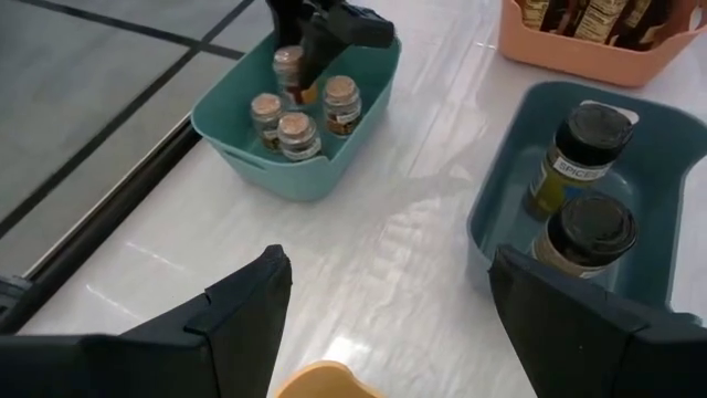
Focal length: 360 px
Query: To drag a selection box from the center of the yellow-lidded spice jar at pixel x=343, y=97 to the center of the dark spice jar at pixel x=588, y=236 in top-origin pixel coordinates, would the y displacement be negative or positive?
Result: positive
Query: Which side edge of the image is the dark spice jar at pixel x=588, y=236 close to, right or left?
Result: right
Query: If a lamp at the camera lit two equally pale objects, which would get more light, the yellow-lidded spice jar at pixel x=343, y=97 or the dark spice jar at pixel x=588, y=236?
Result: the dark spice jar
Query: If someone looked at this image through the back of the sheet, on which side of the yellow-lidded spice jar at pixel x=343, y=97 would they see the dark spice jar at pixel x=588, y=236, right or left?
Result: left
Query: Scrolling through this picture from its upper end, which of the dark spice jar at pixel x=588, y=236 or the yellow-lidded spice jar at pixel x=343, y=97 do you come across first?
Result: the yellow-lidded spice jar
